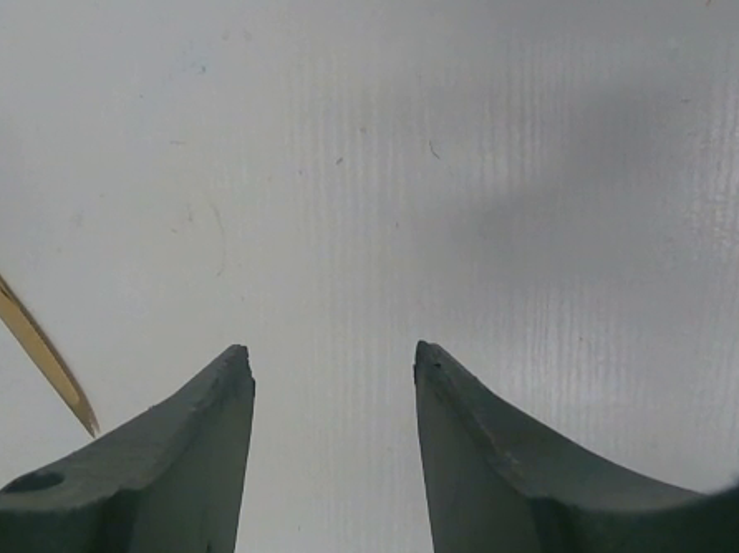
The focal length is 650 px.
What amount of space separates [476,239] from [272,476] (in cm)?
16.6

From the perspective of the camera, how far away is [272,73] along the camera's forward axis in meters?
0.272

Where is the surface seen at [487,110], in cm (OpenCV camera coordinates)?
(4.3, -6.1, 24.0)

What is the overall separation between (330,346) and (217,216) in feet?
0.266

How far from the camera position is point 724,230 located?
0.716 ft

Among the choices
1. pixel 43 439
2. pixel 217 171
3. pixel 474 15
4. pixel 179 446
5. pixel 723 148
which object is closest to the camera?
pixel 179 446

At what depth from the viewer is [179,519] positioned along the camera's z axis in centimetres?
8.0

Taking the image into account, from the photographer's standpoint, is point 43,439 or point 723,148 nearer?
point 723,148

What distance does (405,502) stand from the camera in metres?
0.298

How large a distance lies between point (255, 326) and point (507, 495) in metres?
0.246

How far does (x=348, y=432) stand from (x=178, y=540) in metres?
0.226

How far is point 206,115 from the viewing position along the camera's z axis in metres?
0.290

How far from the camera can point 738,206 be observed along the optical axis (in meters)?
0.215

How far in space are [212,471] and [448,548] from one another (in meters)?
0.042

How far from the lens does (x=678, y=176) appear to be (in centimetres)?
22.0

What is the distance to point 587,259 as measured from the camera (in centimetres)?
23.8

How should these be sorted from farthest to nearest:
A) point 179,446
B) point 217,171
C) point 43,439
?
point 43,439
point 217,171
point 179,446

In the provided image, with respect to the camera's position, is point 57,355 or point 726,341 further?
point 57,355

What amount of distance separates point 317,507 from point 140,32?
244 mm

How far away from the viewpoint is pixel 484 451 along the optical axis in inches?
3.39

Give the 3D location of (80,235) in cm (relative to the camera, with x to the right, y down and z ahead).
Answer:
(-15.6, -2.2, 34.2)

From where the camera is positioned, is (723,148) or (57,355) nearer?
(723,148)

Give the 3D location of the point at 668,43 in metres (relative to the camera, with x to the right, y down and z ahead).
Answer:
(0.096, -0.075, 0.212)
